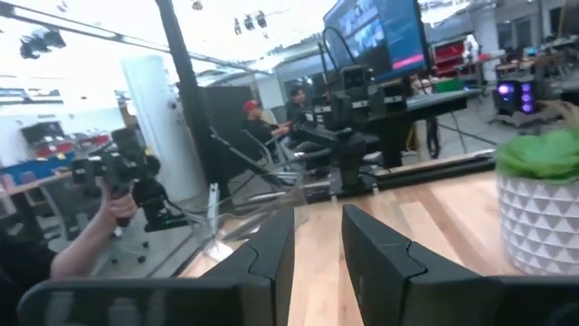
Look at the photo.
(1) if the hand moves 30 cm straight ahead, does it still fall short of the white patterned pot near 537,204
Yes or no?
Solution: no
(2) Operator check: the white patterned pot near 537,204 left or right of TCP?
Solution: Right, as far as I can tell.
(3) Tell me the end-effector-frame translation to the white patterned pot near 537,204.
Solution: Move the gripper 26.0 cm to the right, 9.8 cm down and 18.8 cm forward.
